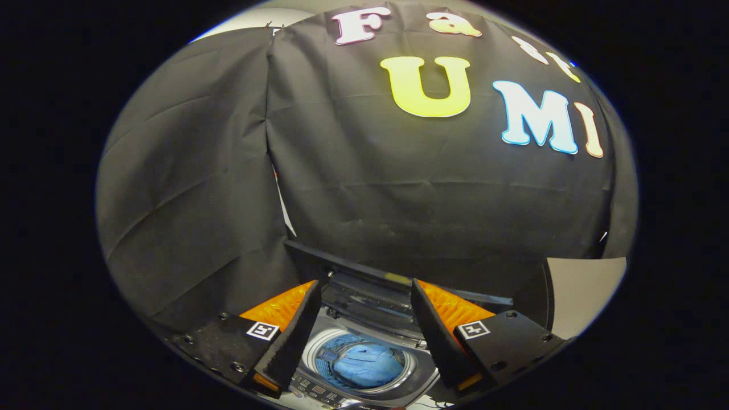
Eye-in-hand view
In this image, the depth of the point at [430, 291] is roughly 121 mm.
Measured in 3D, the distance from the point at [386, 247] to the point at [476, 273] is 487 mm.
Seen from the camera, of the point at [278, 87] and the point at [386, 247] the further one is the point at [386, 247].
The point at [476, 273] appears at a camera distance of 775 mm.
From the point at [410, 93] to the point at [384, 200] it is 497 mm.
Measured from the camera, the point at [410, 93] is 532 mm away.
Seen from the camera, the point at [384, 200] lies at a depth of 747 mm.
